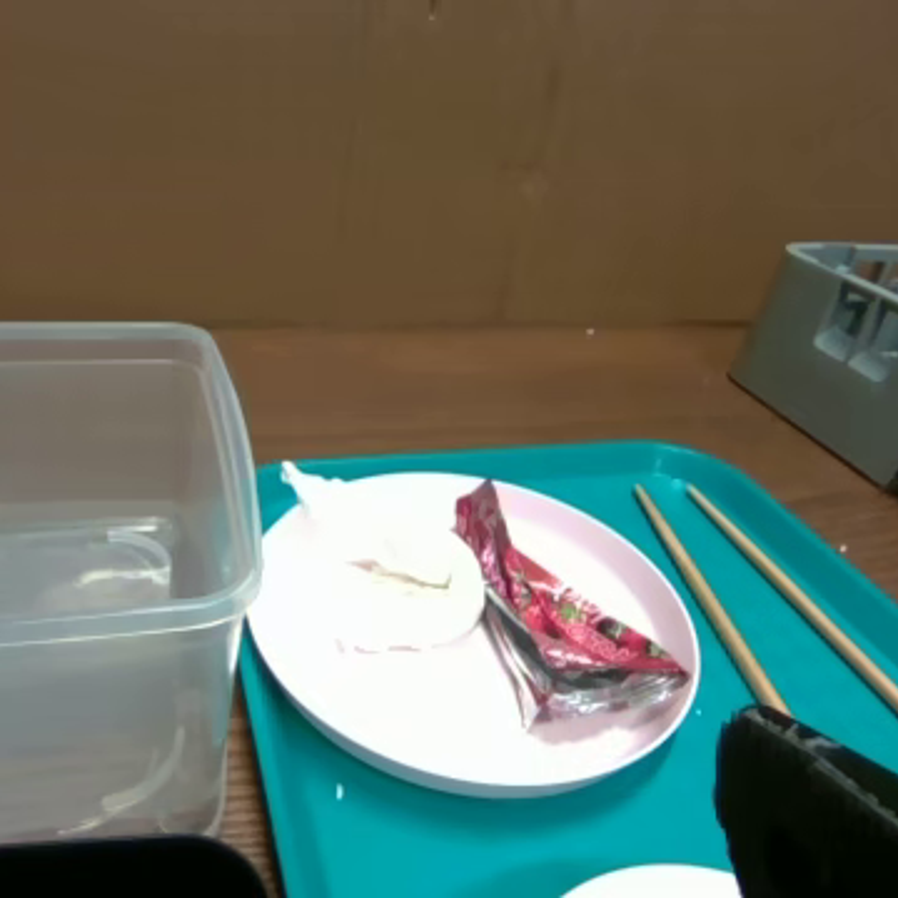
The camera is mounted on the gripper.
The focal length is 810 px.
**Estimate the sideways and vertical offset of the teal tray at (377, 836) from the gripper's line of sight. Report lengths in cm. Roughly is fine.**
Right by 2 cm, down by 16 cm

**I need the distance from the fingertips to the wrapper at (584, 664). Report lengths in cm. Roughly is fine.**
23 cm

**How far do the arm's fingertips sit from the plate at (412, 709)? Report lengths in cm. Roughly is fine.**
22 cm

**Along the approach axis only, how far from the fingertips to the teal tray at (377, 836)? Report lengths in cm. Roughly is fine.**
11 cm

